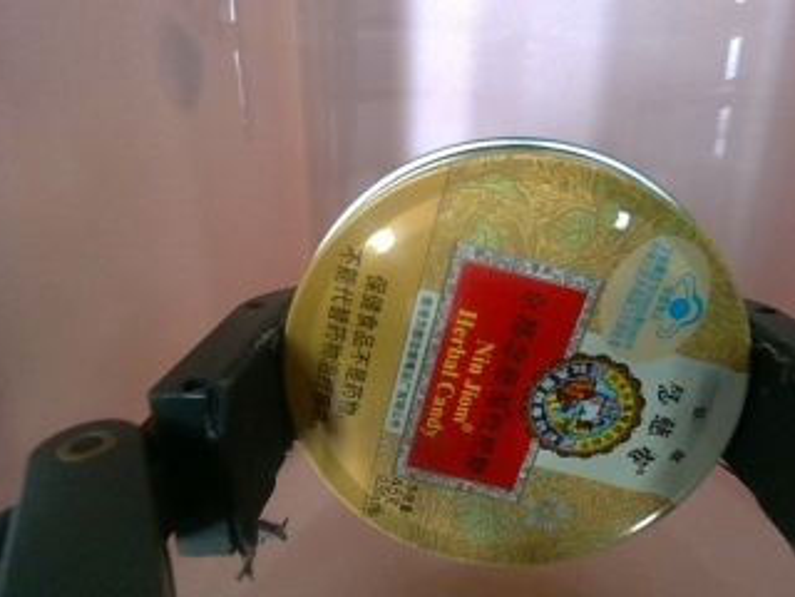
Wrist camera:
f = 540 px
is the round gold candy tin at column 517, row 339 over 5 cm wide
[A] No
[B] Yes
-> [B] Yes
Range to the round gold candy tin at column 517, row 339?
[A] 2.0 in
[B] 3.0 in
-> [B] 3.0 in
